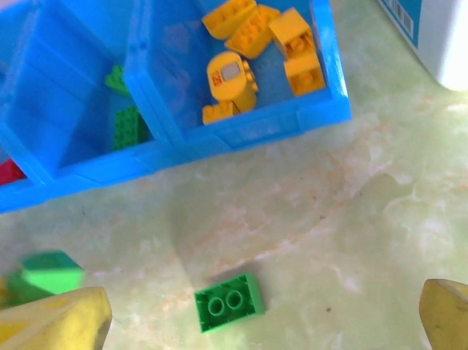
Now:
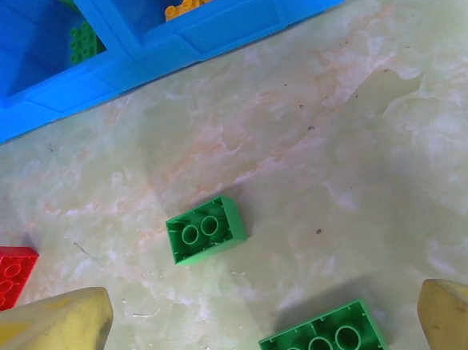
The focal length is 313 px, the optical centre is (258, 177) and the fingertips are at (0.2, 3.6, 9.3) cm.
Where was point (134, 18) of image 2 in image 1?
[175, 112]
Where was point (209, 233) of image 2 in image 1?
[234, 307]
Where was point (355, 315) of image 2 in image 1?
out of view
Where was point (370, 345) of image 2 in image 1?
out of view
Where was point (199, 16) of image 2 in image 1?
[236, 123]
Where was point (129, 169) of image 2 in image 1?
[157, 238]
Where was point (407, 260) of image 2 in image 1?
[404, 342]
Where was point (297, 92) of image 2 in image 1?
[311, 185]
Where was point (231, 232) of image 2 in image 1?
[254, 307]
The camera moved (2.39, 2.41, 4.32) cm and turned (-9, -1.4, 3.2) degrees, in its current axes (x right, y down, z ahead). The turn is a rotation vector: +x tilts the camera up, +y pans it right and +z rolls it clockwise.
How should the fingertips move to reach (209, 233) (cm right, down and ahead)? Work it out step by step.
In image 1: (234, 307)
Lens distortion: small
Corrected for the turn = (234, 307) rotated by (9, 1.4, -3.2) degrees = (248, 253)
Shift in x = 248 - 209 = 39 px
Pixels from centre = 248 - 258 = -10 px
Depth = (focal length * move right - pixels from centre * move ahead) / shift = (313 * 2.39 - (-10) * 4.32) / 39 = (748.07 - (-43.2)) / 39 = 791.27 / 39 = 20.3 cm
Right of the camera = (x - centre x) * depth / focal length = (209 - 258) * 20.3 / 313 = -3.2 cm
Down from the camera = (y - centre y) * depth / focal length = (233 - 177) * 20.3 / 313 = 3.6 cm
Offset = (right, down, depth) - fingertips = (-3.2, 3.6, 20.3) - (0.2, 3.6, 9.3) = (-3.4, 0.0, 11.0) cm
Between the fingers? no
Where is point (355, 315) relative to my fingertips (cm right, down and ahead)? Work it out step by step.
In image 1: out of view, so can't triangulate
Estimated depth ≈ 16.9 cm
Right of the camera = (x - centre x) * depth / focal length = (355 - 258) * 16.9 / 313 = 5.2 cm
Down from the camera = (y - centre y) * depth / focal length = (315 - 177) * 16.9 / 313 = 7.5 cm
Offset = (right, down, depth) - fingertips = (5.2, 7.5, 16.9) - (0.2, 3.6, 9.3) = (5.0, 3.9, 7.6) cm
Between the fingers? no
